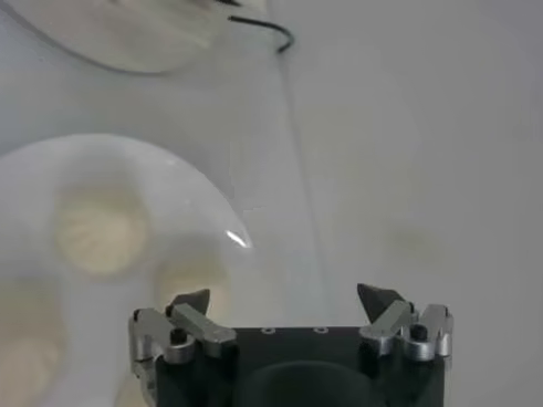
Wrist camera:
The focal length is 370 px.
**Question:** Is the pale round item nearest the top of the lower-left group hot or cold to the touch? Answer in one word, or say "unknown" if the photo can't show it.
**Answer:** Unknown

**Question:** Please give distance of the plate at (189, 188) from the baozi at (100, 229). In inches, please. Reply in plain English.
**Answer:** Somewhere around 4.2 inches.

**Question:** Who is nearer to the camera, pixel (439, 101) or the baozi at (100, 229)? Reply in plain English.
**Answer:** Closer: the baozi at (100, 229)

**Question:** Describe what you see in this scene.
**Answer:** A black and silver gripper points over a pale, mostly bare surface. On the left, several cream-coloured round items that look like buns sit on a white, glossy round dish. Part of another round, pale object and a thin black curved piece are visible near the top.

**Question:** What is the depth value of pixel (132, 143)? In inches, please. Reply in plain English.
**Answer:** 14.4 inches from the camera.

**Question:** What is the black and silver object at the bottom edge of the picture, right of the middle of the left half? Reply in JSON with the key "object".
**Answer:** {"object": "robot gripper"}

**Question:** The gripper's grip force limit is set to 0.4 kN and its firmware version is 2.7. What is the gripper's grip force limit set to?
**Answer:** 0.4 kN

